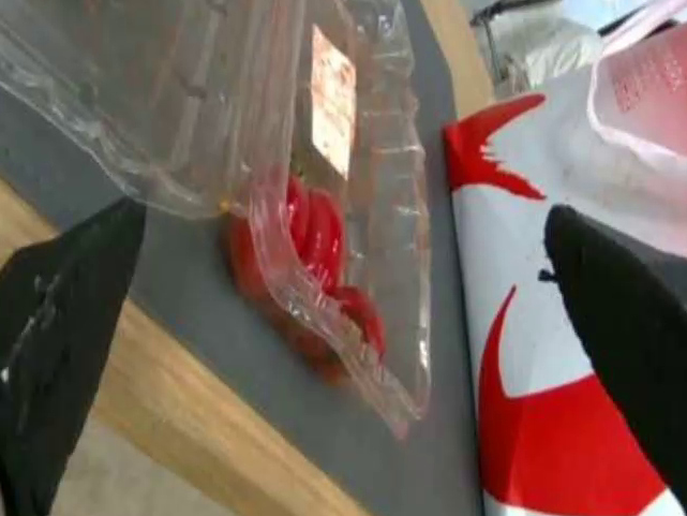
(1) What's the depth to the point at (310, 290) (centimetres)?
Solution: 14.2 centimetres.
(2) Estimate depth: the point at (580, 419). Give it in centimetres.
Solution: 28.3 centimetres.
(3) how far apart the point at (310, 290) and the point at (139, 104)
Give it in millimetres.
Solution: 61 millimetres.
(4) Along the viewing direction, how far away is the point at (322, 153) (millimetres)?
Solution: 208 millimetres.
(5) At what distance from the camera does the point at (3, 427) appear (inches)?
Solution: 2.7 inches.
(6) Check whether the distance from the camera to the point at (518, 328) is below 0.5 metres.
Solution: Yes.
